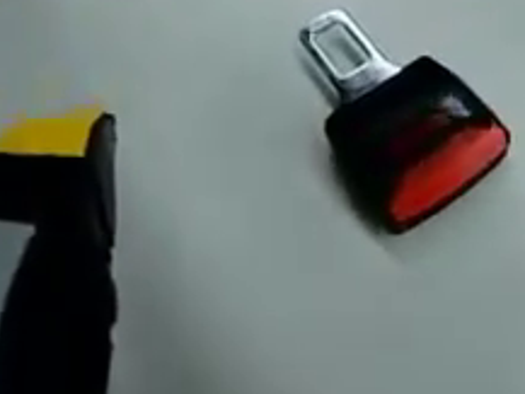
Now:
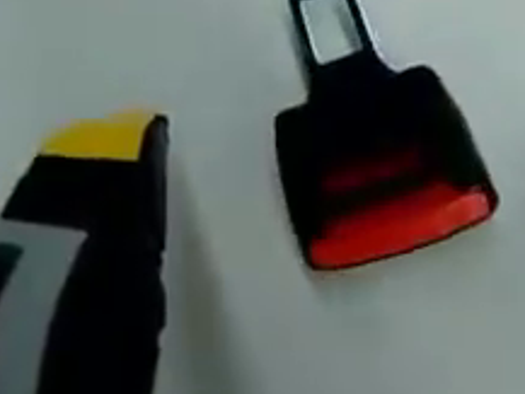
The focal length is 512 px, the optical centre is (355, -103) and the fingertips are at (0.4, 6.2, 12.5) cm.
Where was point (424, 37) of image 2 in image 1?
[410, 42]
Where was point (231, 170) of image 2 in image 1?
[288, 178]
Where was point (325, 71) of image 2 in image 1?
[348, 82]
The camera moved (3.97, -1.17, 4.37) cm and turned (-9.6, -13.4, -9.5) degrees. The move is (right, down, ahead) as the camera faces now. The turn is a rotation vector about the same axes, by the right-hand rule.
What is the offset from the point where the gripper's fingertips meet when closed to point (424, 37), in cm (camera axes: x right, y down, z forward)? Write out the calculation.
In image 1: (410, 42)
Lens distortion: small
Without the rotation = (410, 42) rotated by (9.6, 13.4, 9.5) degrees = (514, -25)
Shift in x = 514 - 424 = 90 px
Pixels from centre = 514 - 355 = 159 px
Depth = (focal length × move right - pixels from centre × move ahead) / shift = (512 × 3.97 - 159 × 4.37) / 90 = (2032.64 - 694.83) / 90 = 1337.81 / 90 = 14.9 cm
Right of the camera ≈ 2.1 cm
Down from the camera ≈ 4.2 cm
From the fingertips = (right, down, depth) - fingertips = (2.1, 4.2, 14.9) - (0.4, 6.2, 12.5) = (1.7, -2.0, 2.4) cm
If I closed now, would that point be between the fingertips? no
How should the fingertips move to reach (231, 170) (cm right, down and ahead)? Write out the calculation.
In image 1: (288, 178)
Lens distortion: noticeable, but triangulation still works here
Without the rotation = (288, 178) rotated by (9.6, 13.4, 9.5) degrees = (373, 69)
Shift in x = 373 - 231 = 142 px
Pixels from centre = 373 - 355 = 18 px
Depth = (focal length × move right - pixels from centre × move ahead) / shift = (512 × 3.97 - 18 × 4.37) / 142 = (2032.64 - 78.66) / 142 = 1953.98 / 142 = 13.8 cm
Right of the camera ≈ -3.8 cm
Down from the camera ≈ 8.4 cm
From the fingertips = (right, down, depth) - fingertips = (-3.8, 8.4, 13.8) - (0.4, 6.2, 12.5) = (-4.2, 2.2, 1.3) cm
If I closed now, would that point be between the fingertips? no
